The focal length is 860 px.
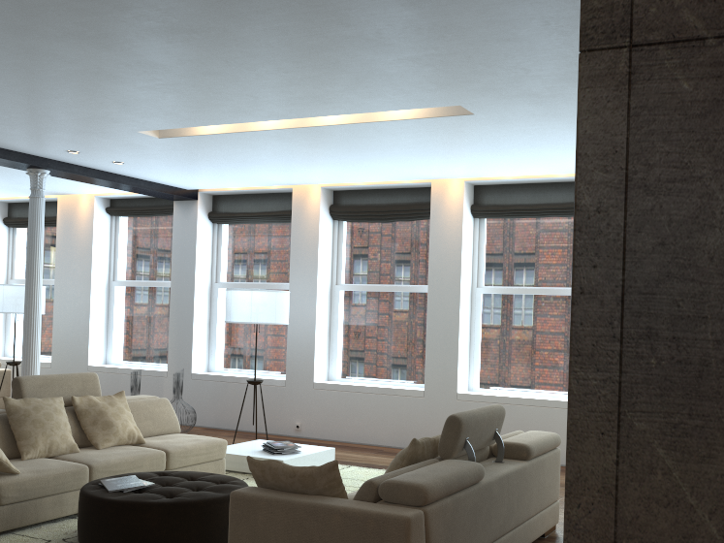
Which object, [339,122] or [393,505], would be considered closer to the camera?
[393,505]

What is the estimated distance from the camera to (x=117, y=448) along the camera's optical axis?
6723 millimetres

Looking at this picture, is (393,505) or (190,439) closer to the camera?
(393,505)

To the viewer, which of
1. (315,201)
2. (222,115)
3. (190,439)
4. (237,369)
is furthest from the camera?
(237,369)

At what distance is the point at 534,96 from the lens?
5773mm

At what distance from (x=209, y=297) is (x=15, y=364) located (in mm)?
2612

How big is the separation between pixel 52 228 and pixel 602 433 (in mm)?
12394

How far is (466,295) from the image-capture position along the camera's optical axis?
9.53m

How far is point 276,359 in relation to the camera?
10883 mm

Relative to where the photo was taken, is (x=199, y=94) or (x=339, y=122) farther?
(x=339, y=122)

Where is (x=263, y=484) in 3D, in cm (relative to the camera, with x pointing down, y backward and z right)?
(108, -437, -50)

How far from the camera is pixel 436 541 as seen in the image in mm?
4101

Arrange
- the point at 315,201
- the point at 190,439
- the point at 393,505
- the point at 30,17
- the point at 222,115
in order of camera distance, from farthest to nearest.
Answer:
1. the point at 315,201
2. the point at 190,439
3. the point at 222,115
4. the point at 30,17
5. the point at 393,505

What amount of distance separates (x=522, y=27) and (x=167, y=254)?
27.1 feet

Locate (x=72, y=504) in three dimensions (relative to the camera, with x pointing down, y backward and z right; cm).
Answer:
(160, -597, -199)

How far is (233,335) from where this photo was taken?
11.2m

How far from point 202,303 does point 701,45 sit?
10.1 m

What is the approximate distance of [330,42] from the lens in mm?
4845

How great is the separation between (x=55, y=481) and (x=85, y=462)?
364 millimetres

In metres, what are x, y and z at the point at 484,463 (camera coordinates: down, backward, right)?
(1.20, -5.27, 0.76)

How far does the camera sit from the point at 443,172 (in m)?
8.90

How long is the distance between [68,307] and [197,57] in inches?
307

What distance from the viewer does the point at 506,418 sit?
903 centimetres
